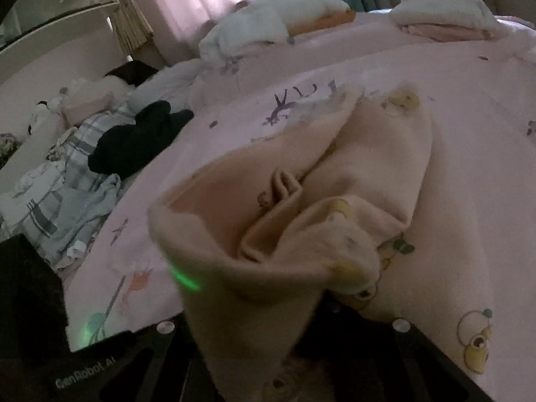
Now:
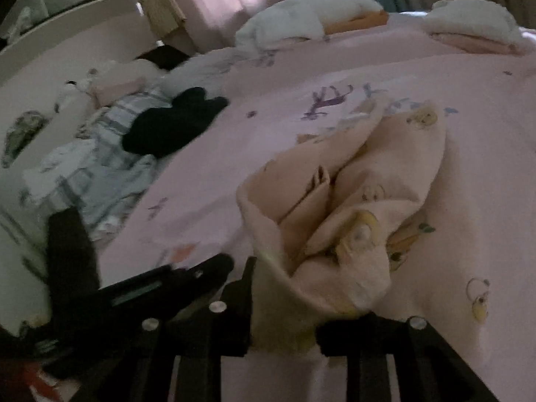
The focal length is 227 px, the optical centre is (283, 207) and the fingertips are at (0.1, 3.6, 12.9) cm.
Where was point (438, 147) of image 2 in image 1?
[424, 135]
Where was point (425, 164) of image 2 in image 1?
[409, 159]
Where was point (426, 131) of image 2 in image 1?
[408, 118]
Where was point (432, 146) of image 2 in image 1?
[416, 135]
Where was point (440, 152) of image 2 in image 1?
[427, 141]
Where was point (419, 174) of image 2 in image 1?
[403, 172]
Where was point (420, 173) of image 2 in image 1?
[404, 170]
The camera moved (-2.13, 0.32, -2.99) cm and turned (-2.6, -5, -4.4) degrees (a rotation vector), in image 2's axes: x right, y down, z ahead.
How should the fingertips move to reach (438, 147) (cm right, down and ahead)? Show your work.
Match in image 1: (424, 135)
Lens distortion: too large to triangulate
Estimated depth ≈ 14.3 cm
Right of the camera ≈ 12.1 cm
Down from the camera ≈ -4.7 cm
From the fingertips = (right, down, depth) − fingertips = (12.1, -4.7, 14.3) − (0.1, 3.6, 12.9) = (12.0, -8.3, 1.4) cm
If I closed now, would that point be between the fingertips? no
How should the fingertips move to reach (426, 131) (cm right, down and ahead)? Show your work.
Match in image 1: (408, 118)
Lens distortion: too large to triangulate
Estimated depth ≈ 15.3 cm
Right of the camera ≈ 11.9 cm
Down from the camera ≈ -6.2 cm
From the fingertips = (right, down, depth) − fingertips = (11.9, -6.2, 15.3) − (0.1, 3.6, 12.9) = (11.8, -9.8, 2.4) cm
If I closed now, would that point be between the fingertips? no
